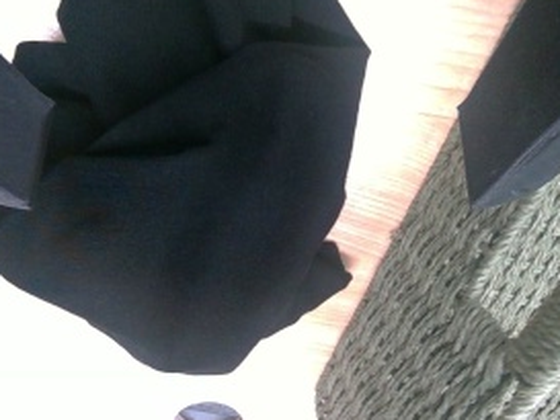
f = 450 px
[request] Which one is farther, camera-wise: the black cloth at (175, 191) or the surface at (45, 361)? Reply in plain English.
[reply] the surface at (45, 361)
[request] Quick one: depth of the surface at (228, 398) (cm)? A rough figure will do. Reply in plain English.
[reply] Around 30 cm.
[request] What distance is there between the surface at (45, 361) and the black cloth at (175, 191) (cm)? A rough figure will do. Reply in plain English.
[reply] I get 21 cm.
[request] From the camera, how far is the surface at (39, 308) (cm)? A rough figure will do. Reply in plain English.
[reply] It's 26 cm away.
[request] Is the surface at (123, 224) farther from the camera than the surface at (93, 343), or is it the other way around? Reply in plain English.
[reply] The surface at (93, 343) is deeper.
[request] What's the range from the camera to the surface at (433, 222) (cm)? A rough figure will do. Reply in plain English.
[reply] It's about 21 cm away.
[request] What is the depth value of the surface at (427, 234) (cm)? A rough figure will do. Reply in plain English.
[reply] Approximately 21 cm.
